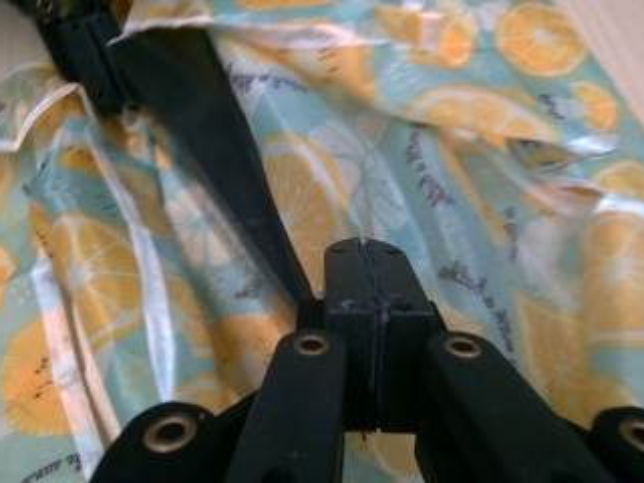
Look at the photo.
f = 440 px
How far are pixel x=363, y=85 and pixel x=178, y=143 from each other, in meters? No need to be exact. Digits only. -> 0.09
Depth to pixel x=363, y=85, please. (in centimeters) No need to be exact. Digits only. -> 21
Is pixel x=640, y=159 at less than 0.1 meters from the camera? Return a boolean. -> False
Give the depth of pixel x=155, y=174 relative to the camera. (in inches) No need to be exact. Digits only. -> 8
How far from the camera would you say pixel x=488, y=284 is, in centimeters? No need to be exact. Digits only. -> 18
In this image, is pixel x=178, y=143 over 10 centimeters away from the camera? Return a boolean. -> True
